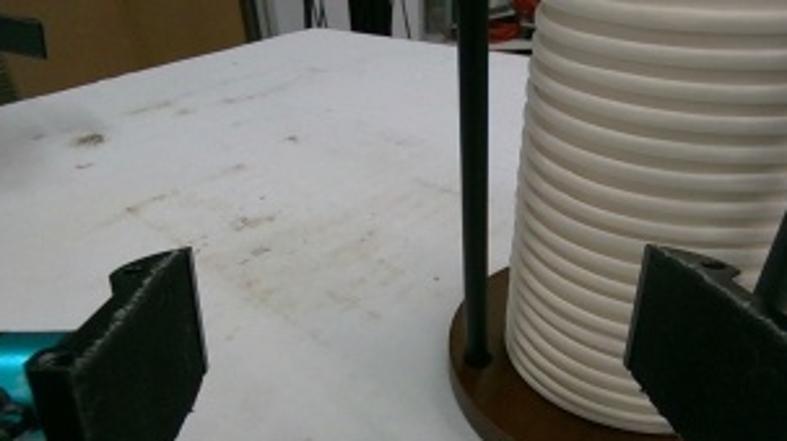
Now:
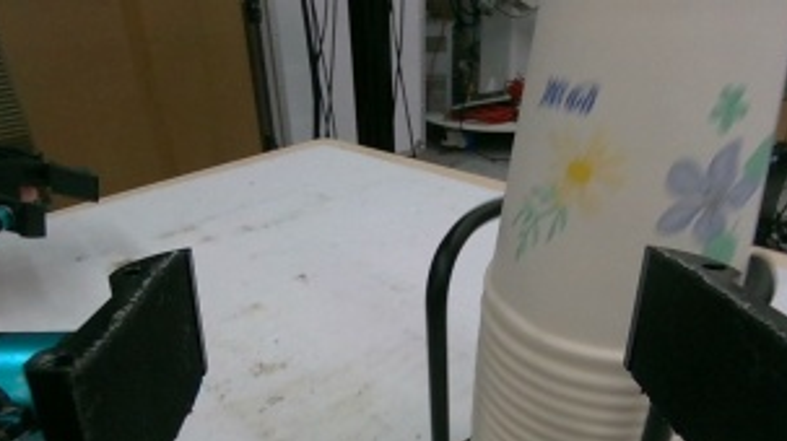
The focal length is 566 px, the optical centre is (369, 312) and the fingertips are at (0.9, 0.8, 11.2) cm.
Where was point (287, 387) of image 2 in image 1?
[274, 239]
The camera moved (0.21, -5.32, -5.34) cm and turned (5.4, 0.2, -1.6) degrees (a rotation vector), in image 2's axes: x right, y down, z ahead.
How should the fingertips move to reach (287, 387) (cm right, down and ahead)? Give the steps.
Same point in image 1: (274, 239)
Lens distortion: small
Corrected for the turn = (274, 239) rotated by (-5.4, -0.2, 1.6) degrees = (274, 290)
Shift in y = 290 − 387 = -97 px
Pixels from centre = 290 − 312 = -22 px
Depth = (focal length × move down − pixels from centre × move ahead) / shift = (566 × (-5.32) − (-22) × (-5.34)) / (-97) = (-3011.12 − 117.48) / (-97) = -3128.6 / (-97) = 32.3 cm
Right of the camera = (x − centre x) × depth / focal length = (287 − 369) × 32.3 / 566 = -4.7 cm
Down from the camera = (y − centre y) × depth / focal length = (387 − 312) × 32.3 / 566 = 4.3 cm
Offset = (right, down, depth) − fingertips = (-4.7, 4.3, 32.3) − (0.9, 0.8, 11.2) = (-5.6, 3.5, 21.1) cm
Would the fingertips close on that exact spot? no
